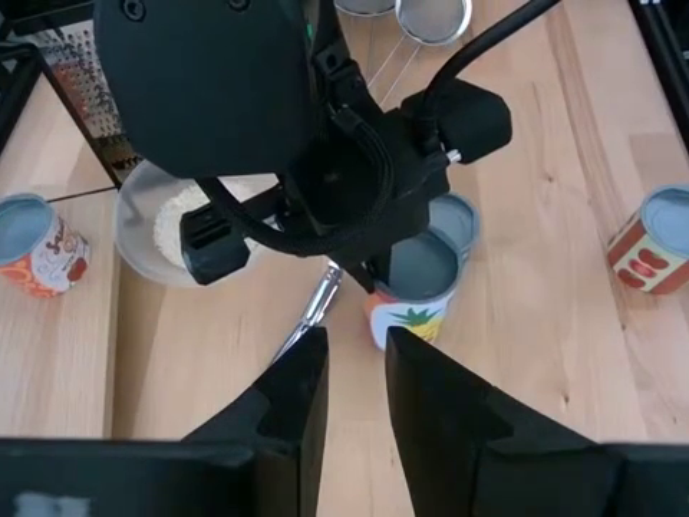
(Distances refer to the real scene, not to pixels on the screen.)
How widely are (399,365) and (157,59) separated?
10.1cm

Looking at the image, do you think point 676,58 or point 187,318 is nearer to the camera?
point 187,318

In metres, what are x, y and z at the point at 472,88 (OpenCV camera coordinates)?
(0.066, -0.088, 0.247)

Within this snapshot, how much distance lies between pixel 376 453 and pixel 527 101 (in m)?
0.379

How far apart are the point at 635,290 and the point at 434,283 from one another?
0.622 feet

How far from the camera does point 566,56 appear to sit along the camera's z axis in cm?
52.2

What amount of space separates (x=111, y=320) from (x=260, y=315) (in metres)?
0.119

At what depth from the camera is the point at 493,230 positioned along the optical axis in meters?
0.420

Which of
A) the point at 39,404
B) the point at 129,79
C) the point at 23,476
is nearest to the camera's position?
the point at 23,476

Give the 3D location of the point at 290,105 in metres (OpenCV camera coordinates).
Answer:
(-0.016, -0.044, 0.133)

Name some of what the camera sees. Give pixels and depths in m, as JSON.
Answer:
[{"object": "pineapple label", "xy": [421, 319], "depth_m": 0.310}]

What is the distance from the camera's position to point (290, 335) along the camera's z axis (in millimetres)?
377

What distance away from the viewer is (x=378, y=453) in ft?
1.098

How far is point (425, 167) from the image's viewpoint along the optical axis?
0.627ft

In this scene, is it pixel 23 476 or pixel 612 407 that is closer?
pixel 23 476

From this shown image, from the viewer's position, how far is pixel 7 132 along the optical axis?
522 mm

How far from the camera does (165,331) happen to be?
1.281 feet

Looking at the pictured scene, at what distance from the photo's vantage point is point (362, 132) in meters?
0.192
